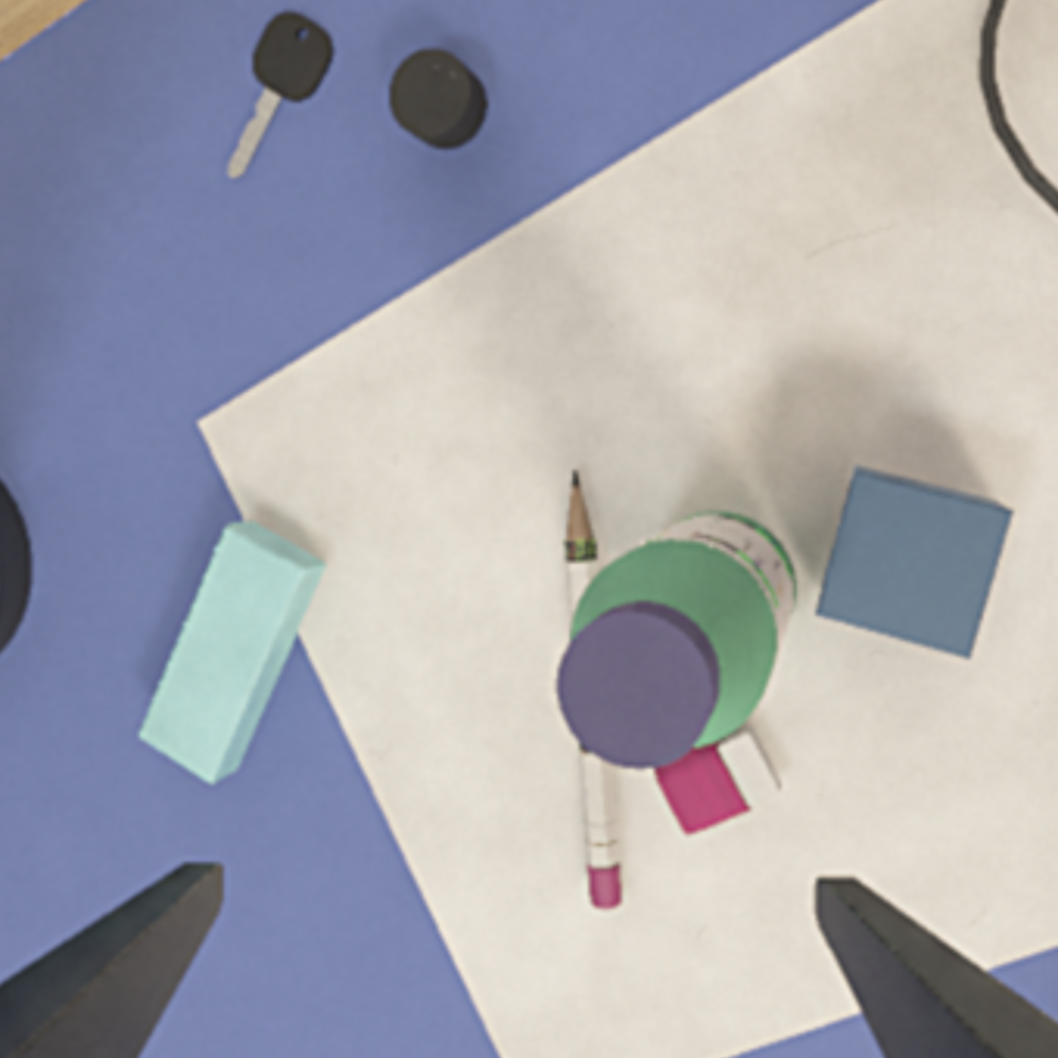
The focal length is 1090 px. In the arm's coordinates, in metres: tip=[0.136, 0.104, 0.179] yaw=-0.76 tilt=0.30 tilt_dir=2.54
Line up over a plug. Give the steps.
Plug: at (717, 782)
Going straight down, the gripper lands at: (629, 735)
Offset right in the picture ≈ 0.008 m
Offset up in the picture ≈ -0.039 m
Picture right, in the arm's axes = (cos(yaw), sin(yaw)) = (cos(-0.76), sin(-0.76)) = (0.725, -0.689)
Picture up, in the arm's axes = (-sin(yaw), cos(yaw)) = (0.689, 0.725)
Move = offset right · picture right + offset up · picture up = 0.008 · (0.725, -0.689) + (-0.039) · (0.689, 0.725) = (-0.021, -0.034) m
Goal = tip + move = (0.136, 0.104) + (-0.021, -0.034) = (0.115, 0.070) m
Distance to move = √((-0.021)² + (-0.034)²) = 0.040 m
Lined up already (within 0.02 m)? 0.040 ≥ 0.02, so no
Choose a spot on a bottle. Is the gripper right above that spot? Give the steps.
Bottle: at (661, 658)
Going straight down, the gripper lands at: (629, 735)
Offset right in the picture ≈ 0.011 m
Offset up in the picture ≈ 0.024 m
Picture right, in the arm's axes = (cos(yaw), sin(yaw)) = (cos(-0.76), sin(-0.76)) = (0.725, -0.689)
Picture up, in the arm's axes = (-sin(yaw), cos(yaw)) = (0.689, 0.725)
Move = offset right · picture right + offset up · picture up = 0.011 · (0.725, -0.689) + 0.024 · (0.689, 0.725) = (0.025, 0.010) m
Goal = tip + move = (0.136, 0.104) + (0.025, 0.010) = (0.161, 0.114) m
Distance to move = √(0.025² + 0.010²) = 0.027 m
Lined up (within 0.02 m)? 0.027 ≥ 0.02, so no
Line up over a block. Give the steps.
Block: at (231, 648)
Going straight down, the gripper lands at: (629, 735)
Offset right in the picture ≈ -0.154 m
Offset up in the picture ≈ -0.011 m (measured in the arm's xy plane; from this camera angle, the point appears above the landing spot)
Picture right, in the arm's axes = (cos(yaw), sin(yaw)) = (cos(-0.76), sin(-0.76)) = (0.725, -0.689)
Picture up, in the arm's axes = (-sin(yaw), cos(yaw)) = (0.689, 0.725)
Move = offset right · picture right + offset up · picture up = -0.154 · (0.725, -0.689) + (-0.011) · (0.689, 0.725) = (-0.119, 0.098) m
Goal = tip + move = (0.136, 0.104) + (-0.119, 0.098) = (0.017, 0.202) m
Distance to move = √((-0.119)² + 0.098²) = 0.154 m
Lined up already (within 0.02 m)? 0.154 ≥ 0.02, so no
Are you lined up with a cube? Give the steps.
Cube: at (913, 561)
Going straight down, the gripper lands at: (629, 735)
Offset right in the picture ≈ 0.059 m
Offset up in the picture ≈ 0.032 m
Picture right, in the arm's axes = (cos(yaw), sin(yaw)) = (cos(-0.76), sin(-0.76)) = (0.725, -0.689)
Picture up, in the arm's axes = (-sin(yaw), cos(yaw)) = (0.689, 0.725)
Move = offset right · picture right + offset up · picture up = 0.059 · (0.725, -0.689) + 0.032 · (0.689, 0.725) = (0.065, -0.017) m
Goal = tip + move = (0.136, 0.104) + (0.065, -0.017) = (0.201, 0.087) m
Distance to move = √(0.065² + (-0.017)²) = 0.067 m
Lined up (within 0.02 m)? 0.067 ≥ 0.02, so no
